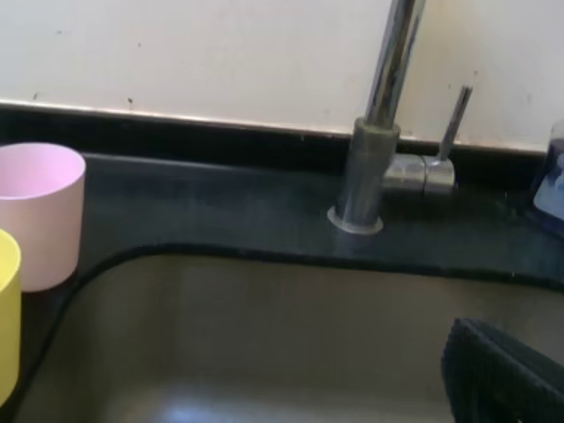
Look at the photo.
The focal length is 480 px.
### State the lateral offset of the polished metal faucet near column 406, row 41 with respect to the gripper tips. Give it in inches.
About 4.7 inches right, I think.

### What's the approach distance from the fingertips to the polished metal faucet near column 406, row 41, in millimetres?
Something like 272 millimetres.

